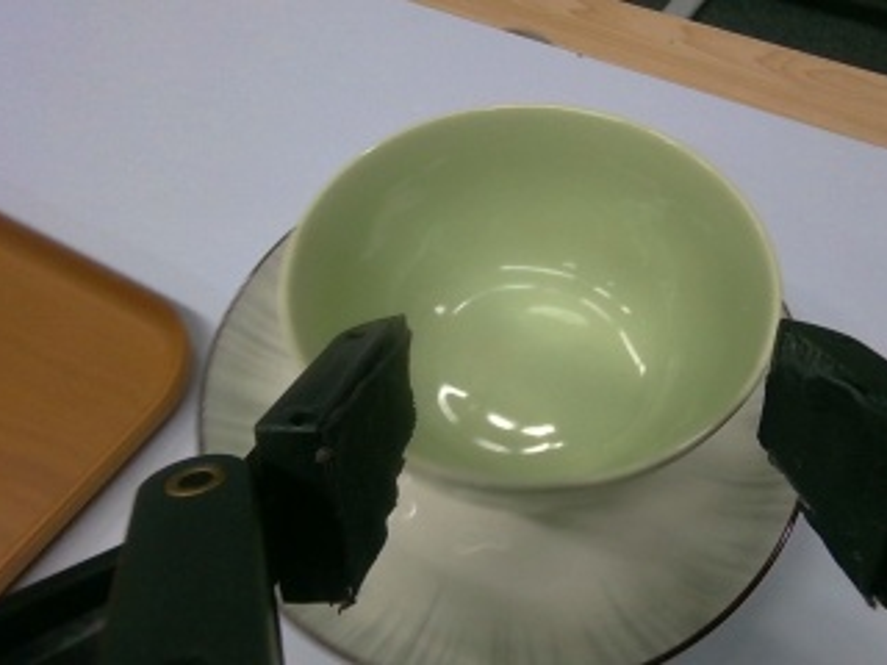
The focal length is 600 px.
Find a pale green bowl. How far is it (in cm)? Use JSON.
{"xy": [530, 228], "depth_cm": 20.6}
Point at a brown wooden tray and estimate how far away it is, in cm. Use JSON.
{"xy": [65, 347], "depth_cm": 21.8}
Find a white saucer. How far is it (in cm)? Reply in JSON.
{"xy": [583, 574], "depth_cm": 17.1}
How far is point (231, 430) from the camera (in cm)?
17.7
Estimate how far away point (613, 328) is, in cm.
21.1
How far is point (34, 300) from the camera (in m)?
0.229
